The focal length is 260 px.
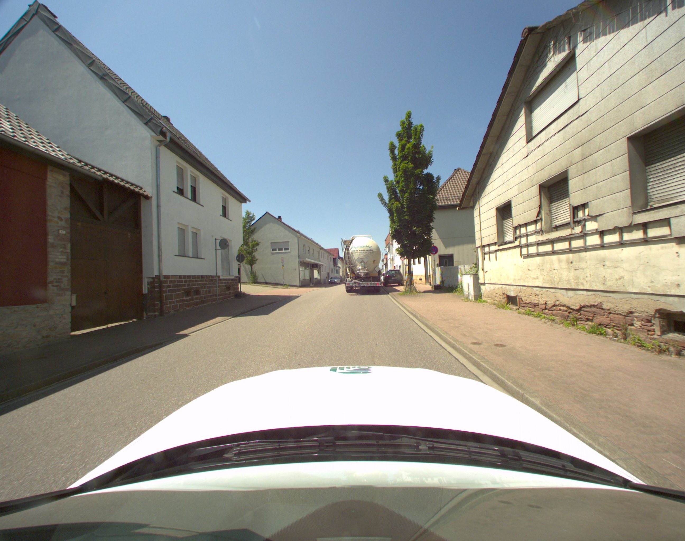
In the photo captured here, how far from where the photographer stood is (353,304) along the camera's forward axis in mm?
11551

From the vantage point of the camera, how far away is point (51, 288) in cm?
633

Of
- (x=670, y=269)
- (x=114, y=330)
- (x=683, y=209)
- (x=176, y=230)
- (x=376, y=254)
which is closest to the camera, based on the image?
(x=683, y=209)

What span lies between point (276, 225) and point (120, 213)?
2373cm

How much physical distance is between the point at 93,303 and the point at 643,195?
43.0ft

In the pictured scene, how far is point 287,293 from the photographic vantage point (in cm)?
2142

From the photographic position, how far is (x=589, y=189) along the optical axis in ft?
15.8

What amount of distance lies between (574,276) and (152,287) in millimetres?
12967

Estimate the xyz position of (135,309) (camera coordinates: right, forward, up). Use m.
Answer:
(-7.69, 9.29, -1.45)

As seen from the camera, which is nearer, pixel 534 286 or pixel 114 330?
pixel 534 286

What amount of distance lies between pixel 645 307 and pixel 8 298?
12.0 m

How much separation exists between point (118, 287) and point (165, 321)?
5.91ft

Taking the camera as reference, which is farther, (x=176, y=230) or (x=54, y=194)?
(x=176, y=230)

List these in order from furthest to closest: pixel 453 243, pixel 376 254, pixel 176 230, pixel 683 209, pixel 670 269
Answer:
pixel 453 243 → pixel 376 254 → pixel 176 230 → pixel 670 269 → pixel 683 209

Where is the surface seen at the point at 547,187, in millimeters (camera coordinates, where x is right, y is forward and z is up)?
(4863, 6209, 1939)

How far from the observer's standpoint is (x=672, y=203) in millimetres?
3515

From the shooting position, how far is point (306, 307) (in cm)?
1157

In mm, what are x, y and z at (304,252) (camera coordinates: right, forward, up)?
(-6045, 35919, 2230)

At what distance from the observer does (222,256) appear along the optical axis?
52.7 feet

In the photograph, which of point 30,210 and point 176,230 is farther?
point 176,230

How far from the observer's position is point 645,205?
4025 mm

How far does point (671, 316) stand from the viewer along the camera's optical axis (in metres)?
3.81

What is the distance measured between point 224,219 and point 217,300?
5.14 m
